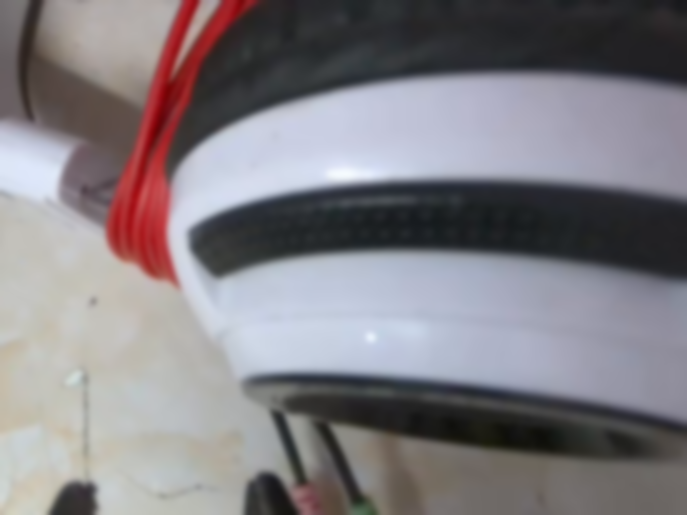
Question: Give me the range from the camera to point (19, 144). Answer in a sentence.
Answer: Along the camera's viewing axis, point (19, 144) is 133 millimeters out.

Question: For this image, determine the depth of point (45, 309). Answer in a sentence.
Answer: The range from the camera to point (45, 309) is 184 millimeters.

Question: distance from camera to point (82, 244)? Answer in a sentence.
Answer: The camera is separated from point (82, 244) by 187 millimeters.

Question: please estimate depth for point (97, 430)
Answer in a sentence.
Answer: Along the camera's viewing axis, point (97, 430) is 177 millimeters out.

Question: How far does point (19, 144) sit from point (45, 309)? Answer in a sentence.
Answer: A string stretched from point (45, 309) to point (19, 144) would measure 67 millimeters.

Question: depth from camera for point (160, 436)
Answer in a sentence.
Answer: In this image, the depth of point (160, 436) is roughly 177 millimeters.

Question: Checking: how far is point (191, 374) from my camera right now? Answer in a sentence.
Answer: Point (191, 374) is at a depth of 179 millimeters.

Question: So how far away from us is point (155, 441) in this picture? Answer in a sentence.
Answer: Looking through the camera, point (155, 441) is about 177 millimeters away.

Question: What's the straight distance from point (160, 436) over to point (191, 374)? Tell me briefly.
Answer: Straight-line distance, point (160, 436) to point (191, 374): 18 millimeters.

